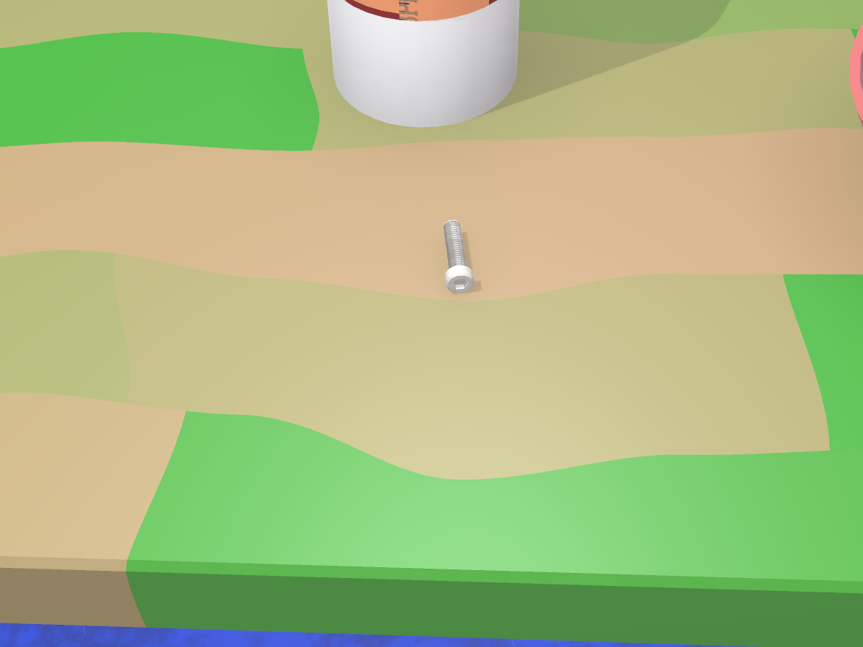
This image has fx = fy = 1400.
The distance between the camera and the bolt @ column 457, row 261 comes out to 0.390m.
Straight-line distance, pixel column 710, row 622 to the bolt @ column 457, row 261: 0.120m.
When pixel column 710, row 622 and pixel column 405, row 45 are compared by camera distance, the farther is pixel column 405, row 45.
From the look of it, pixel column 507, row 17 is 0.425m from the camera.
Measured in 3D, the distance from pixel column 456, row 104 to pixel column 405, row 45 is 0.028m.
